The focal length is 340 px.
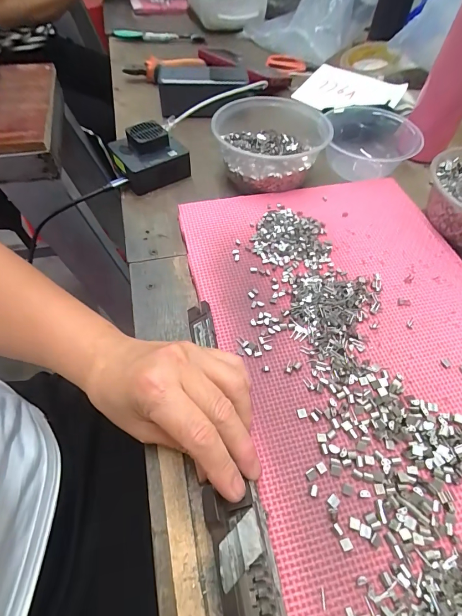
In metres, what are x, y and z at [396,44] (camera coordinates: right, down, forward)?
(0.274, -0.437, 0.557)

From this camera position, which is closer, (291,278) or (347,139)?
(291,278)

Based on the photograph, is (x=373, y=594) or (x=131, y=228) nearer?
(x=373, y=594)

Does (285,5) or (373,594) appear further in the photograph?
(285,5)

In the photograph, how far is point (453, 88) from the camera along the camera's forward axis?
403 millimetres

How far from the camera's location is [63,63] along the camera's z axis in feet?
2.762

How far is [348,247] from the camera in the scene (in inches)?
13.69

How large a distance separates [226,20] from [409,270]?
72.7cm

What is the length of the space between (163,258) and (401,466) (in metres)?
0.274

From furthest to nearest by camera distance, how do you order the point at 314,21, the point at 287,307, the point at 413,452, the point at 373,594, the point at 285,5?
1. the point at 285,5
2. the point at 314,21
3. the point at 287,307
4. the point at 413,452
5. the point at 373,594

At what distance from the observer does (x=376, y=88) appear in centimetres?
54.5

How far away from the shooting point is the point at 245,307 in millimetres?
299

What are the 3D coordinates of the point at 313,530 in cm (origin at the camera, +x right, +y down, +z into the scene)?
(5.1, 13.8, 20.8)

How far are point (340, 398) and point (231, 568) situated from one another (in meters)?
0.131

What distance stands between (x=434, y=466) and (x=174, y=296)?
246mm

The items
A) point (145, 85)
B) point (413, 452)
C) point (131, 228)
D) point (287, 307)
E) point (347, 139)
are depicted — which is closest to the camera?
point (413, 452)

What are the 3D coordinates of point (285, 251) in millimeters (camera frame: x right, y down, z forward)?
(54, -57, 337)

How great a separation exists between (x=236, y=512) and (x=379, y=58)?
2.381 ft

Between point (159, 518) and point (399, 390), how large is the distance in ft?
0.642

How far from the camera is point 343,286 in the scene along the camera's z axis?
311 millimetres

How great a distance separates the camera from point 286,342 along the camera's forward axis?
11.08 inches

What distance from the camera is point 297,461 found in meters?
0.230

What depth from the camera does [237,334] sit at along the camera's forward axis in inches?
11.19
